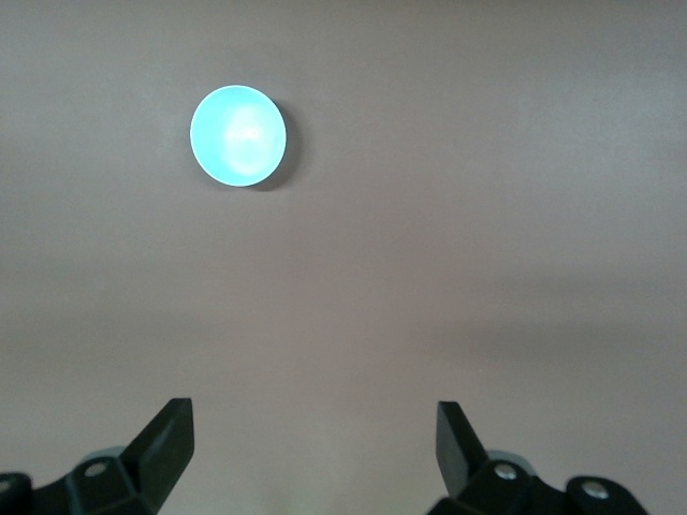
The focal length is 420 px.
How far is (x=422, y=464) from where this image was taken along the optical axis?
2.052 feet

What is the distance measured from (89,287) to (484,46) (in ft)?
2.08

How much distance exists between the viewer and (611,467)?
1.990ft

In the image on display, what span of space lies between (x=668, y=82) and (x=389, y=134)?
34.7cm

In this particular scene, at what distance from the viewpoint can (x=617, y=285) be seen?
1.831 feet

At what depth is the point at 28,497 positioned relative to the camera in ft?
0.33

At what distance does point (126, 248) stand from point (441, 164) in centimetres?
45.5

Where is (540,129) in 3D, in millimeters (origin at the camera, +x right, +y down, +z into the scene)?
(248, -166, 527)

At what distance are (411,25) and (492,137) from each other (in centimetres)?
17.3

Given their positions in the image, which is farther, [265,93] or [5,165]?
[5,165]

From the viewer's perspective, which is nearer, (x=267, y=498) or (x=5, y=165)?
(x=5, y=165)

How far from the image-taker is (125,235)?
23.07 inches

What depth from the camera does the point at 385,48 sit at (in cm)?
52.1

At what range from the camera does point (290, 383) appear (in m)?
0.61

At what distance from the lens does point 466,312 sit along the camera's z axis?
1.895ft

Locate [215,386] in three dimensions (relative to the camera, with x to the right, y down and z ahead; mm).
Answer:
(-197, 192, 622)

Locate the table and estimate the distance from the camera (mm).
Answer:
(315, 418), 622 mm

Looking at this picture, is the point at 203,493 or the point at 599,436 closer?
the point at 599,436
